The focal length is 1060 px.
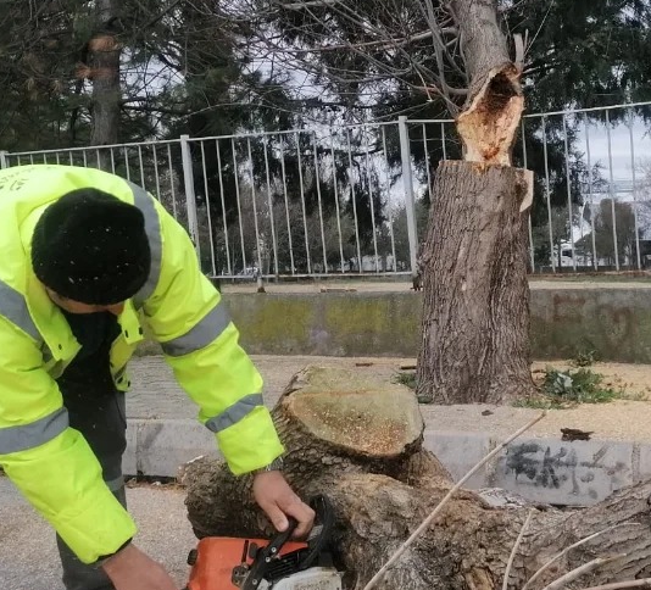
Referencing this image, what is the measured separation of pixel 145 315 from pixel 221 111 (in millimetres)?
9650

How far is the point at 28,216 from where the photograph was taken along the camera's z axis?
2.44 m

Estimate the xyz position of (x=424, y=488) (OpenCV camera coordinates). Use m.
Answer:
(0.30, 0.58, 3.24)

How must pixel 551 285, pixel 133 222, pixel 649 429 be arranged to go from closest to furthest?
pixel 133 222, pixel 649 429, pixel 551 285

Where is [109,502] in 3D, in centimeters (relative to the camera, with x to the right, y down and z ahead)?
(-48, 46, 242)

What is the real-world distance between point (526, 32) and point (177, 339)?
8.92m

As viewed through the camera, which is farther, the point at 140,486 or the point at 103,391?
the point at 140,486

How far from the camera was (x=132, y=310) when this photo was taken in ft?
8.85

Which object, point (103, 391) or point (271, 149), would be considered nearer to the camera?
point (103, 391)

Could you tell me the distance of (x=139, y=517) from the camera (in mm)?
4957

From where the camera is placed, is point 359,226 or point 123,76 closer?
point 359,226

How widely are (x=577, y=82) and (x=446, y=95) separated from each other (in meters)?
3.21

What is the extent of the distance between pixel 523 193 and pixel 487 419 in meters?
1.48

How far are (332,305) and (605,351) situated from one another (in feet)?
7.26

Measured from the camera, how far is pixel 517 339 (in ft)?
20.3

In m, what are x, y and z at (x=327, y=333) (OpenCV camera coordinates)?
(0.02, 0.31, 8.65)

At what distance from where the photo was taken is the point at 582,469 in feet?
15.8

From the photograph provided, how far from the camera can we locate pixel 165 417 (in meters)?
6.26

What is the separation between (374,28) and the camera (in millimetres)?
9665

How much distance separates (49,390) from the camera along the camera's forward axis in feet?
7.95

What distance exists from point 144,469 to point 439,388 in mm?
1725

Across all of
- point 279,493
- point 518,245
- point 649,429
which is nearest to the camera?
point 279,493

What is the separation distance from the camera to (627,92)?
35.4 ft
